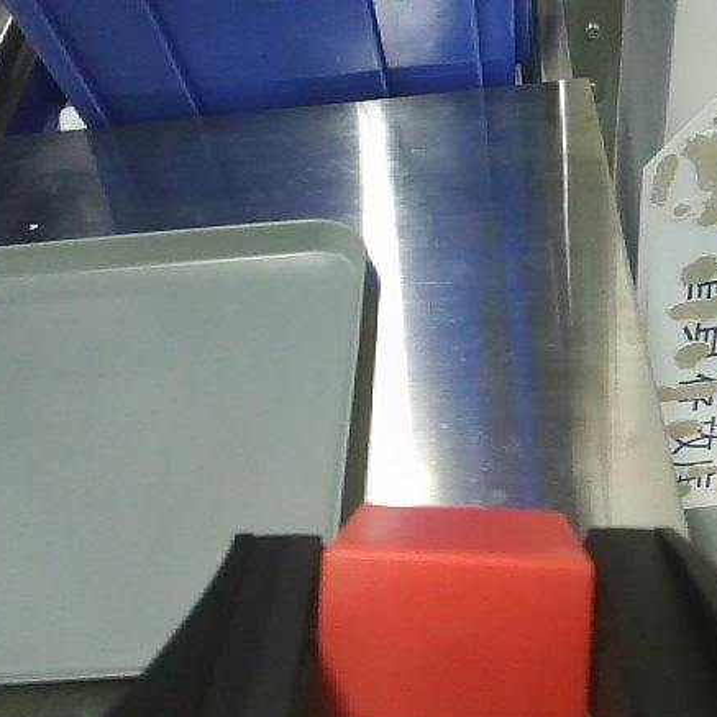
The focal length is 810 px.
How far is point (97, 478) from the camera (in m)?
0.354
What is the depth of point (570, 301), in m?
0.401
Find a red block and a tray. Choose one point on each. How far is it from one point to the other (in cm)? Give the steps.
Red block: at (456, 634), depth ≈ 9.5 cm
Tray: at (125, 445), depth ≈ 36.4 cm
Offset across the image ≈ 14.5 cm
Depth offset = 36.4 − 9.5 = 26.9 cm
Distance = √(offset across the image² + depth offset²) = √(14.5² + 26.9²) = 30.6 cm
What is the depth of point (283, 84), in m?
0.570
